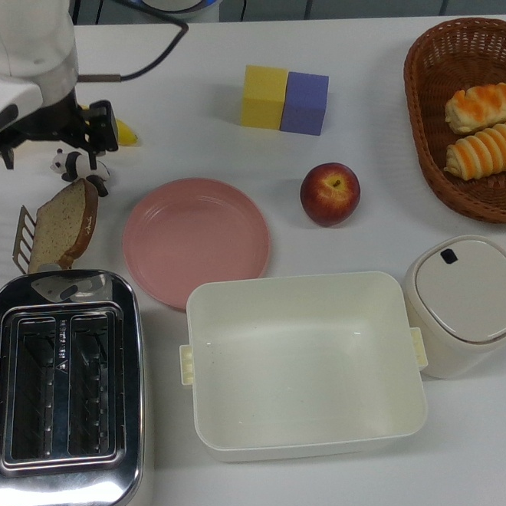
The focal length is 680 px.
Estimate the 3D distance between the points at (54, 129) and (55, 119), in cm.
1.5
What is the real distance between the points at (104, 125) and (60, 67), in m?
0.122
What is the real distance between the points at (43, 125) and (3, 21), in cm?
15.4
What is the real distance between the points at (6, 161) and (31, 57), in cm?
22.8
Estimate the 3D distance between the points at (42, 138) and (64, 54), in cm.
16.1
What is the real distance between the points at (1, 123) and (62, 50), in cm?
8.4
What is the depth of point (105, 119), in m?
0.703
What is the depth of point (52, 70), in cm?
58.0
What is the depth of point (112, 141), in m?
0.737
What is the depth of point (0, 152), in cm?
73.8
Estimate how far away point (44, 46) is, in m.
0.552
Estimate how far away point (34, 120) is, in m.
0.646
